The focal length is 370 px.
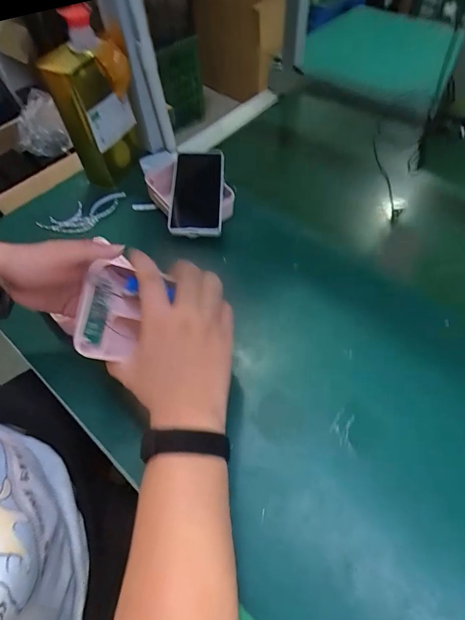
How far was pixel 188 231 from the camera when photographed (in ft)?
1.797

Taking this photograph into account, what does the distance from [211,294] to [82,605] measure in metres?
0.420

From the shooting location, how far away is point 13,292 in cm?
39.3

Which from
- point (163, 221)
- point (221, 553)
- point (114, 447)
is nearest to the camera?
point (221, 553)

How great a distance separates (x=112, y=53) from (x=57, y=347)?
0.445 m

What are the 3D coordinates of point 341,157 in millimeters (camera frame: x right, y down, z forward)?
(239, -334, 808)

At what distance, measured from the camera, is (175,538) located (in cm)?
29.3

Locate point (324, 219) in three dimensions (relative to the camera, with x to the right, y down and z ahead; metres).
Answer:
(0.206, -0.200, 0.822)

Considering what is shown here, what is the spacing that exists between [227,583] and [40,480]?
0.270 m

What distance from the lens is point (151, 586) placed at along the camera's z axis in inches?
11.13

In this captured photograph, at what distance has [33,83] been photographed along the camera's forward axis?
1468mm

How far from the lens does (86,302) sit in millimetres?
361

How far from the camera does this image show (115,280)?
0.382m

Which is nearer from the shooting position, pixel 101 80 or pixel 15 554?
pixel 15 554

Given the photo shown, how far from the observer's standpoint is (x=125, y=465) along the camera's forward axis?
42.5cm

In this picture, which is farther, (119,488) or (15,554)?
(119,488)

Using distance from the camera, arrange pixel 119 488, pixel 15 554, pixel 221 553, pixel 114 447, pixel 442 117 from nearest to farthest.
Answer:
pixel 221 553 < pixel 15 554 < pixel 114 447 < pixel 119 488 < pixel 442 117

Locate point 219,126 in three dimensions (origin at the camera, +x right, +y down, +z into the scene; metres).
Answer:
(-0.032, -0.436, 0.879)

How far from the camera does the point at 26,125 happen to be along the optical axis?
4.566ft

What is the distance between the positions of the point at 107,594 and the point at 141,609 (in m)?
0.249

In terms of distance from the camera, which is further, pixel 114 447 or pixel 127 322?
pixel 114 447

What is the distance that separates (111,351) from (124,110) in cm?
44.6

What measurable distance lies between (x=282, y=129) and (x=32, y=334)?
62.2cm
